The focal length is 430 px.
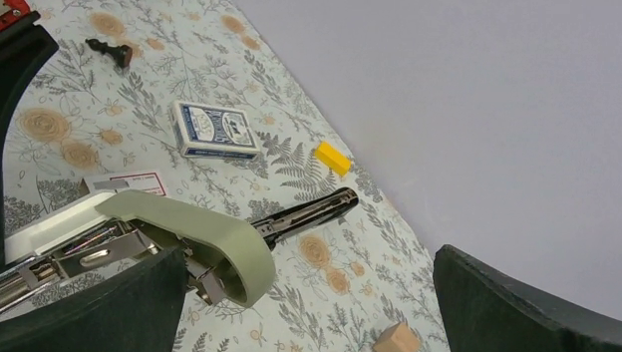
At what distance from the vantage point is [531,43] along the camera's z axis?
0.464m

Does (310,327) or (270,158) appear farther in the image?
(270,158)

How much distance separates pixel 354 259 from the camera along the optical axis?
19.69 inches

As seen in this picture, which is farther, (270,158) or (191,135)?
(270,158)

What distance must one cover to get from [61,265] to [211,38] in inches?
19.29

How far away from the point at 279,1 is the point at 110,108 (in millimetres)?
327

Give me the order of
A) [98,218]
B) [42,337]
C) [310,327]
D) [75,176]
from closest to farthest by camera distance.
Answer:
[42,337] → [98,218] → [75,176] → [310,327]

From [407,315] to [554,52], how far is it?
325 millimetres

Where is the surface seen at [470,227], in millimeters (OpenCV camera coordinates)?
(207, 68, 554)

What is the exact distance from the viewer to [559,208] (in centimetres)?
48.4

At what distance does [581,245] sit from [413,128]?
240 millimetres

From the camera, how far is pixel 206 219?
0.521 ft

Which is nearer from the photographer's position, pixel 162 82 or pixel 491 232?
pixel 162 82

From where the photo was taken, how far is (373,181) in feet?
2.035

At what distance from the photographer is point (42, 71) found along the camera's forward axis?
0.422 meters

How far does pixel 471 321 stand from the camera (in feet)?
0.366

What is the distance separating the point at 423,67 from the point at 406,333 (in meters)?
0.320

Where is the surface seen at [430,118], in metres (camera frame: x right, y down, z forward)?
(0.152, -0.073, 0.554)

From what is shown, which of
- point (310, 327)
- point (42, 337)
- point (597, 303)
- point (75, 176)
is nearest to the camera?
point (42, 337)

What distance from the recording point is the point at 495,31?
48.3 centimetres

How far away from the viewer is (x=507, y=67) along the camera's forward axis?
484 mm

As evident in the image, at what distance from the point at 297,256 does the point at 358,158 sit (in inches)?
8.98

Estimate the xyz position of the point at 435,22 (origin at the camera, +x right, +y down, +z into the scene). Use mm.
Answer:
(147, -181, 522)
